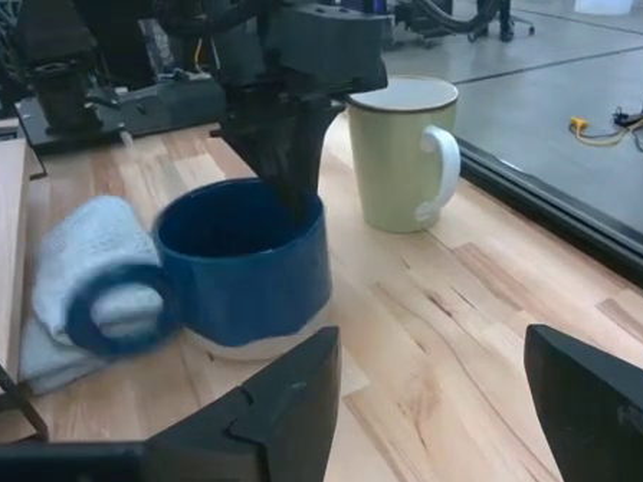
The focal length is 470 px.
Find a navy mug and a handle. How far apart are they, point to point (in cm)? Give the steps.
Navy mug: pixel (240, 281), depth ≈ 26.1 cm
Handle: pixel (88, 337), depth ≈ 28.1 cm
Offset across the image ≈ 10.5 cm
Depth offset = 28.1 - 26.1 = 2.0 cm
Distance = sqrt(offset across the image^2 + depth offset^2) = sqrt(10.5^2 + 2.0^2) = 10.7 cm
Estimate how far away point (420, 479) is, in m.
0.244
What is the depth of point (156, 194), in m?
0.498
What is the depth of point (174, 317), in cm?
29.3
